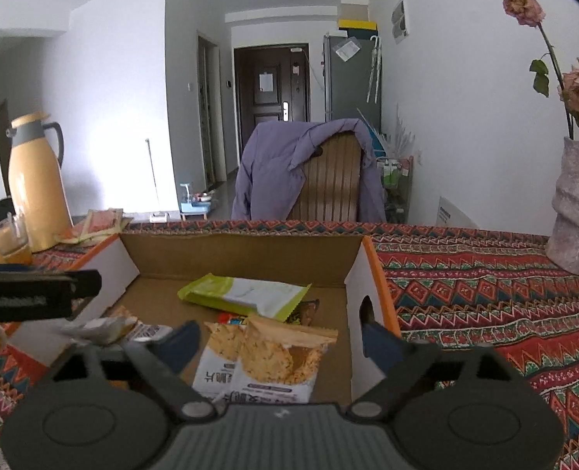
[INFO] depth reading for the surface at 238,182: 115.3 centimetres
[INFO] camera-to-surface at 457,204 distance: 114.9 centimetres
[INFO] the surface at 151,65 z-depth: 215.3 centimetres
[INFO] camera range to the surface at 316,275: 34.4 centimetres
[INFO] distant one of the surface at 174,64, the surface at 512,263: The surface at 174,64
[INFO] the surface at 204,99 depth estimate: 329.3 centimetres
